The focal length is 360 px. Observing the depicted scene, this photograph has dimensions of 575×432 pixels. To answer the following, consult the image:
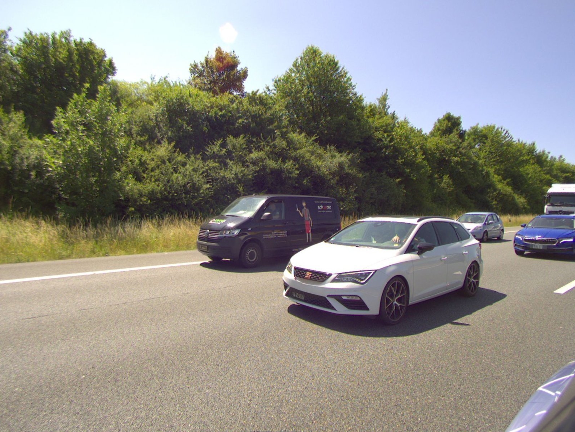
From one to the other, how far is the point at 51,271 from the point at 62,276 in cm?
106

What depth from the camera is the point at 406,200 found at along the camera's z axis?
30989 mm

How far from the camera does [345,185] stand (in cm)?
2473

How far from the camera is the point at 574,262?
11.6 m

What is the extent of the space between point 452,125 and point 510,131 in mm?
15812

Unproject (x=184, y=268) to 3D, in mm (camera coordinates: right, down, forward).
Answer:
(-2629, 1280, 8903)

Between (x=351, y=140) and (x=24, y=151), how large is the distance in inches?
875

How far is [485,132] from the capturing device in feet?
202

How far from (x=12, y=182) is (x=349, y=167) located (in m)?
20.4

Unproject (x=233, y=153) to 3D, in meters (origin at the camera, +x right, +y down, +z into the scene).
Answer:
(-3.16, -3.48, 20.64)

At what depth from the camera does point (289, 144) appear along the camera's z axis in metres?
24.1

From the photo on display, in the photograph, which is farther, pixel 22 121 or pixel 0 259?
pixel 22 121

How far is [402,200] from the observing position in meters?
29.5

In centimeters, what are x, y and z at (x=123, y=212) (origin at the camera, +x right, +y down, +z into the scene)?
(-758, -16, 1599)

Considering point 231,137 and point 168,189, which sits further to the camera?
point 231,137

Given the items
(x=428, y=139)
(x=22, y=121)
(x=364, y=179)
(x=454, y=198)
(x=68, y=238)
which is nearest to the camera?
(x=68, y=238)

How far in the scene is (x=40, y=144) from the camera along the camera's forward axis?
1497 cm

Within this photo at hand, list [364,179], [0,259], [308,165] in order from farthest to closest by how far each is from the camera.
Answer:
[364,179], [308,165], [0,259]

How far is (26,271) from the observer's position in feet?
26.3

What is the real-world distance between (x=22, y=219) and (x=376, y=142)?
26263 mm

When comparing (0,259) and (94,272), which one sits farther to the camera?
(0,259)

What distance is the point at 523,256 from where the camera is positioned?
1268 centimetres

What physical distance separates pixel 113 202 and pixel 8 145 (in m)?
4.69
